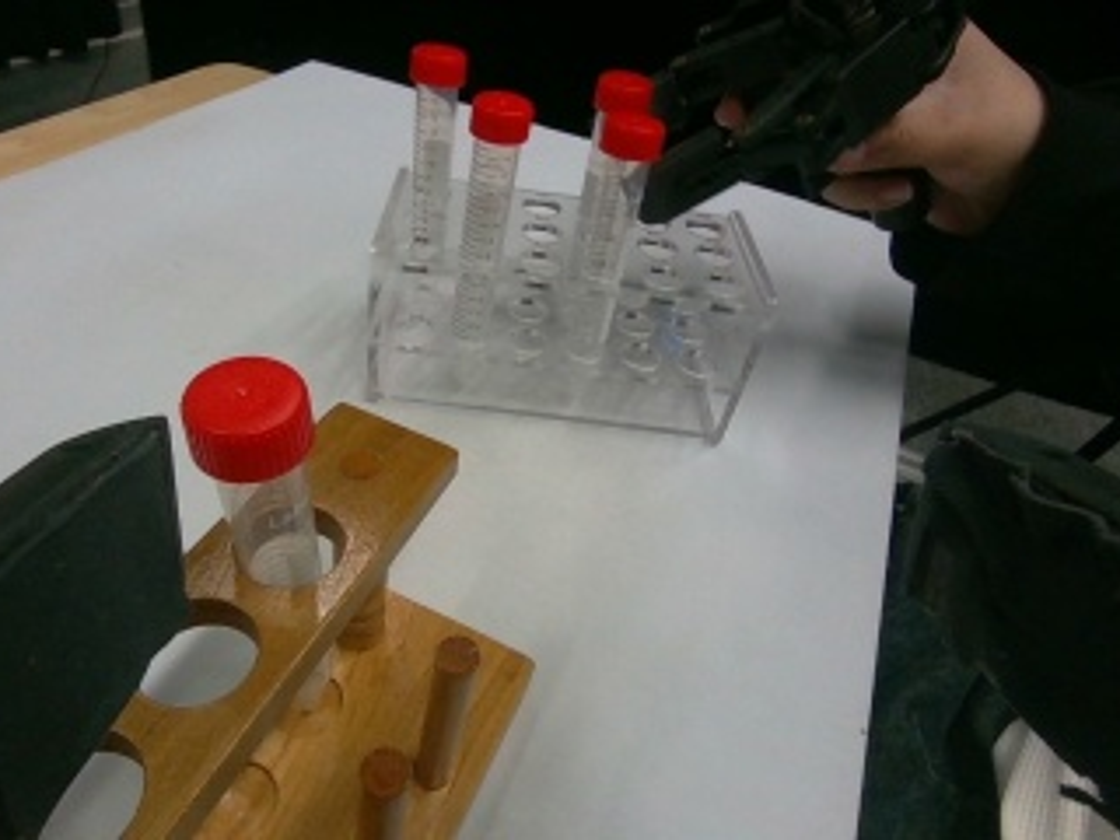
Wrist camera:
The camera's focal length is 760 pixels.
Could you estimate how far the red cap at pixel (246, 407) is from the camera? Roughly is fine. Tell me briefly.
=> The camera is 5 inches from the red cap at pixel (246, 407).
